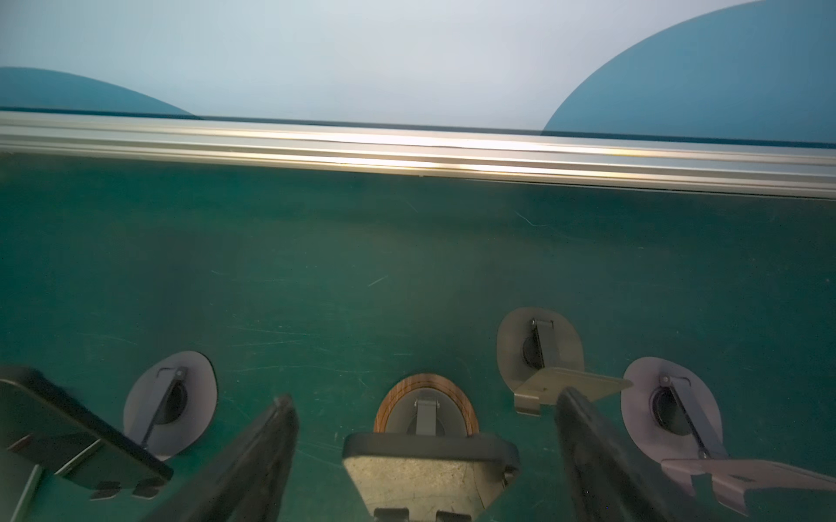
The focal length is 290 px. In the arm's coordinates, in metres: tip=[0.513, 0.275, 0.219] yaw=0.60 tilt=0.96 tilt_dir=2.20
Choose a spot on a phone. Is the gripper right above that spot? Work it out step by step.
Phone: pixel (430, 447)
Spot straight below the gripper: (426, 407)
Offset right in the picture ≈ 0.003 m
Offset up in the picture ≈ -0.013 m
Picture right, in the arm's axes = (cos(yaw), sin(yaw)) = (cos(0.60), sin(0.60)) = (0.825, 0.565)
Picture up, in the arm's axes = (-sin(yaw), cos(yaw)) = (-0.565, 0.825)
Move = offset right * picture right + offset up * picture up = 0.003 * (0.825, 0.565) + (-0.013) * (-0.565, 0.825) = (0.010, -0.009) m
Target = tip + move = (0.513, 0.275) + (0.010, -0.009) = (0.523, 0.266) m
Distance to move = sqrt(0.010^2 + (-0.009)^2) = 0.013 m
Lined up (within 0.02 m)? 0.013 < 0.02, so yes
